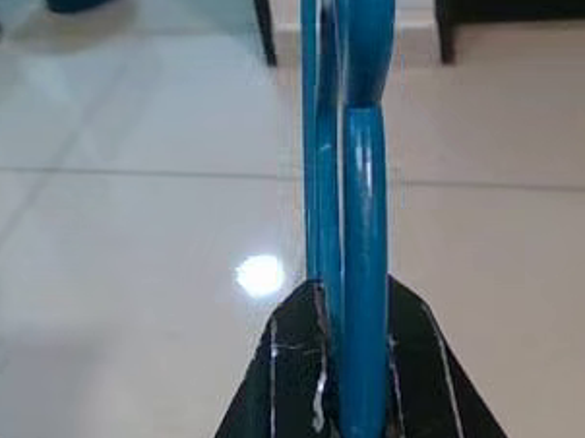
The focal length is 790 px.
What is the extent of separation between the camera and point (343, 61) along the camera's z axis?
0.071 metres

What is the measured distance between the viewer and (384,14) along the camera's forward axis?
6.8 cm

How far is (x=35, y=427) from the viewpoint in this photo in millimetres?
949

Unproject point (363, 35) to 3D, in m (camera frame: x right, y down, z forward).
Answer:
(0.006, -0.016, 0.068)

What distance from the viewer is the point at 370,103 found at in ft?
0.237

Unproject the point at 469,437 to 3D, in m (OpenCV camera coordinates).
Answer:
(0.016, 0.020, 0.074)

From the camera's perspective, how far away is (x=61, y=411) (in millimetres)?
959

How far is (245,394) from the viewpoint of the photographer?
0.259 feet

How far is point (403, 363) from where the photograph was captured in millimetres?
81

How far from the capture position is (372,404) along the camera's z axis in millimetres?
73
